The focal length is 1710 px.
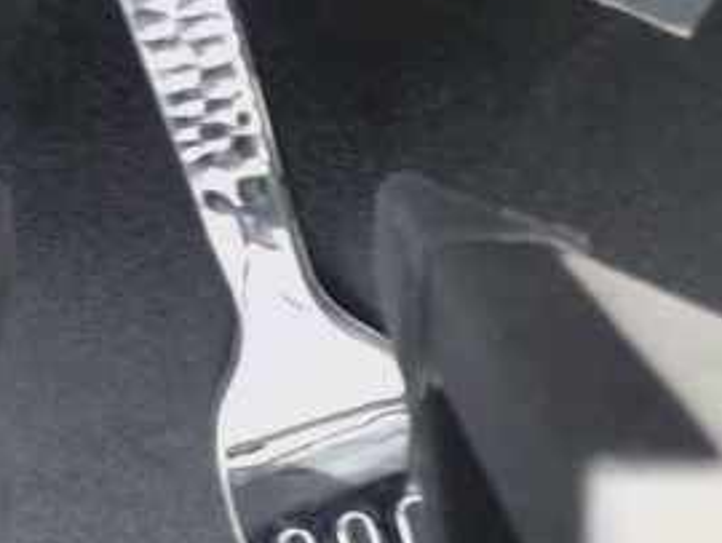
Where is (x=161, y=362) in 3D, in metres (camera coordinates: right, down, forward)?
(-0.020, 0.009, 0.175)

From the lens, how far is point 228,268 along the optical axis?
17.1 centimetres

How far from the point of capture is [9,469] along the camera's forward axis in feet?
0.591

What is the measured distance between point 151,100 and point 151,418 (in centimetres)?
3.5

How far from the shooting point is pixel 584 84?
171 millimetres

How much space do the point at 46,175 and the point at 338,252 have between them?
30 millimetres

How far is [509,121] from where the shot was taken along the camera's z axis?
0.563 ft

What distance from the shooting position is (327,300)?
17.3cm

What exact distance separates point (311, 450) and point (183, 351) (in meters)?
0.018

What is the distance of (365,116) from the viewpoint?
0.555 ft

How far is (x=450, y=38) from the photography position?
0.547ft

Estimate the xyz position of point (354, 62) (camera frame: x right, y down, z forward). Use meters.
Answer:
(-0.001, -0.020, 0.166)

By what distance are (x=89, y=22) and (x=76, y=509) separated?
5.4cm

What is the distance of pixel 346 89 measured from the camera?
0.168 m

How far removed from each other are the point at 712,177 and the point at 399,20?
0.122 ft

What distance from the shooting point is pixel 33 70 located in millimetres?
163

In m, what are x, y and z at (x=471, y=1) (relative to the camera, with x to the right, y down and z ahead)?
(0.011, -0.026, 0.165)
